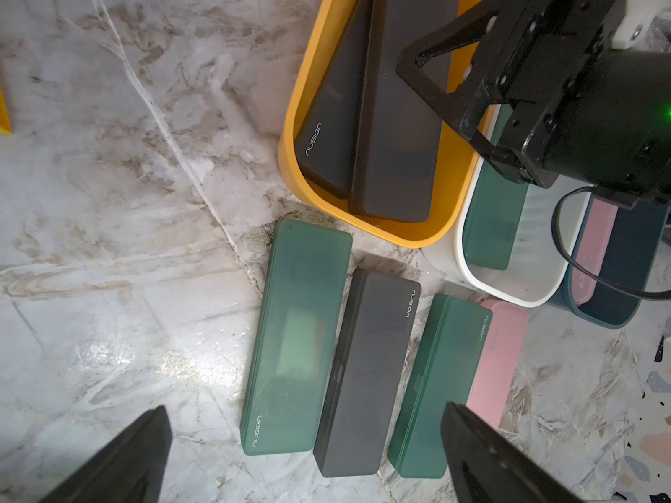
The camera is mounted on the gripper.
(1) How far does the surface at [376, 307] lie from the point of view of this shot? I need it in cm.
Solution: Roughly 27.6cm
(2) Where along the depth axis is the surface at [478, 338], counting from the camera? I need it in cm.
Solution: Roughly 33.9cm
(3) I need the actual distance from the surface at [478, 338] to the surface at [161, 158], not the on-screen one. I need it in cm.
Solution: Roughly 36.2cm
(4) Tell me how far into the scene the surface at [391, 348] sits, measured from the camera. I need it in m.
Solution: Roughly 0.287m
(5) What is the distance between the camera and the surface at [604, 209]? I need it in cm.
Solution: Roughly 37.5cm
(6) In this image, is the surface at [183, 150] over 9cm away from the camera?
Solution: Yes
